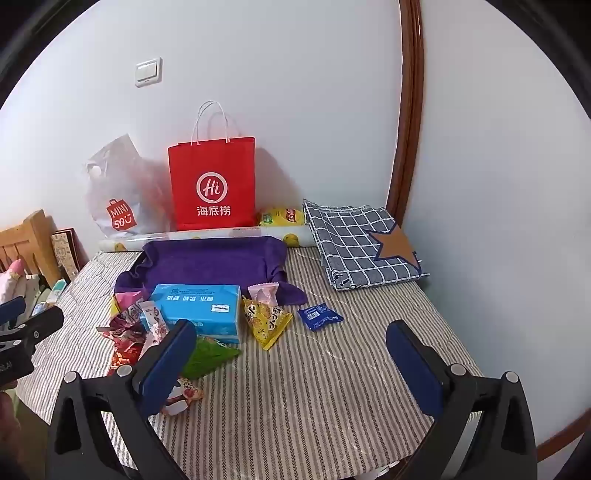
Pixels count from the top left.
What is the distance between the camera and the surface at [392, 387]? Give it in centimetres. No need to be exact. 27 cm
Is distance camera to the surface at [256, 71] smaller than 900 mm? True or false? true
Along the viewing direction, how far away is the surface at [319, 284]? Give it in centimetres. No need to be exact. 48 cm
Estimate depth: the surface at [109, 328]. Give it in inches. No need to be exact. 10 in
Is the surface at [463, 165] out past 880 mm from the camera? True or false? false
